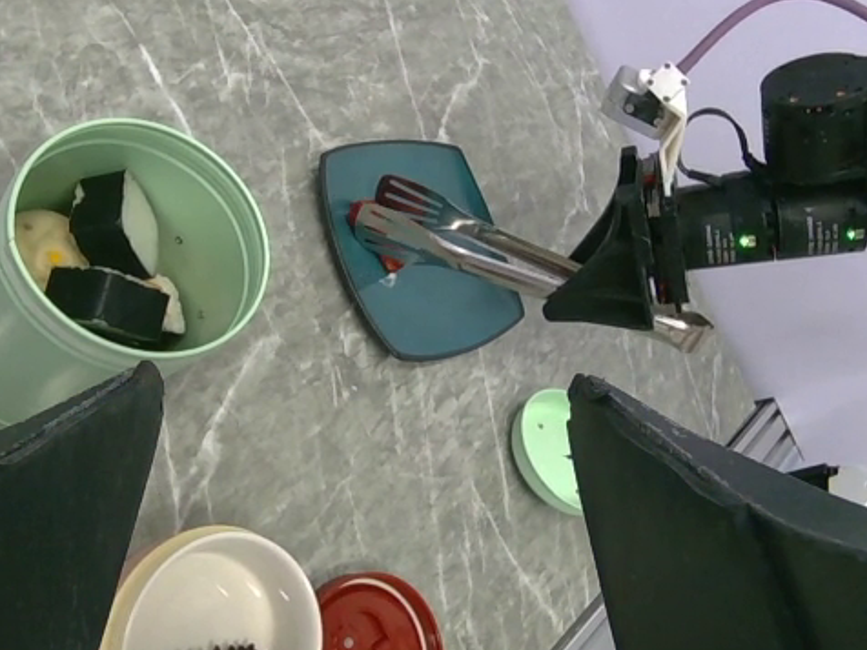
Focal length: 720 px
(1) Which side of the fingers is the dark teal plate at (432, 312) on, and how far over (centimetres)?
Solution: 3.5 right
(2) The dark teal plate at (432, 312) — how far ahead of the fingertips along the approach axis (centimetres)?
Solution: 27.8
